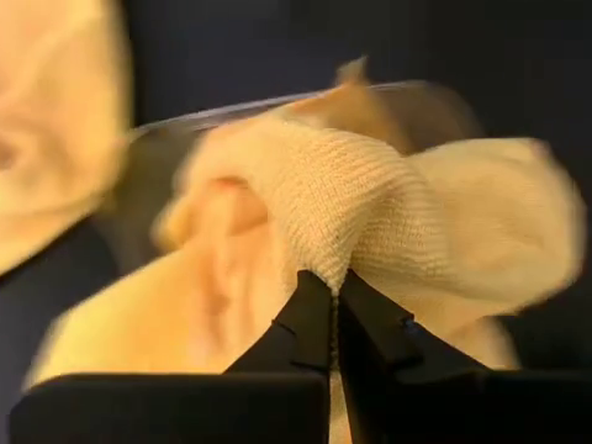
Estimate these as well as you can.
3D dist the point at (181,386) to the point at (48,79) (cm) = 30.9
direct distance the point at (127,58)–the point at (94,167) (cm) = 8.8
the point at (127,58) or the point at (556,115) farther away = point at (127,58)
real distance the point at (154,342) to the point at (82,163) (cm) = 16.9
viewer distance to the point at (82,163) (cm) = 27.7
